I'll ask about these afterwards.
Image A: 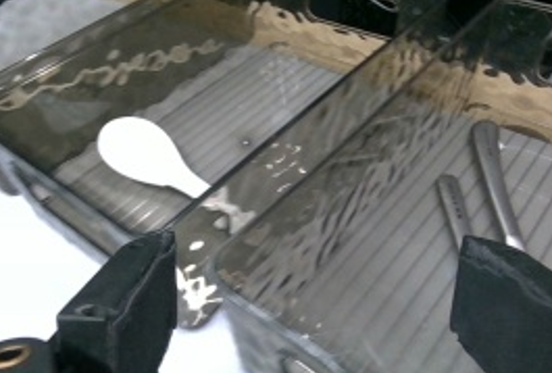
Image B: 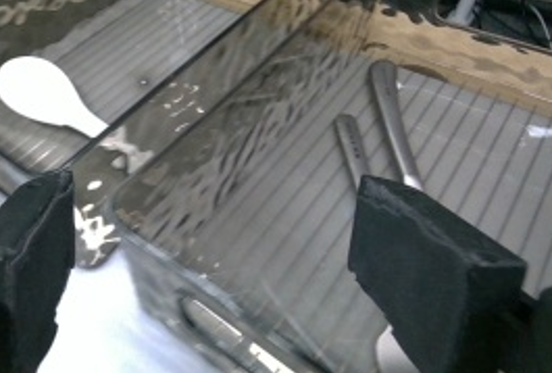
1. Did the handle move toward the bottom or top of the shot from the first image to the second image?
top
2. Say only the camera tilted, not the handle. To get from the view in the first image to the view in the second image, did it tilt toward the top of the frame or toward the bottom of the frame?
toward the bottom of the frame
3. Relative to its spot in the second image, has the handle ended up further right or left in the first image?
right
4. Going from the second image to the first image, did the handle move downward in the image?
yes
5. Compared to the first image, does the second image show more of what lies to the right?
yes
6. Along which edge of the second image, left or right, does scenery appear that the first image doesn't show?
right
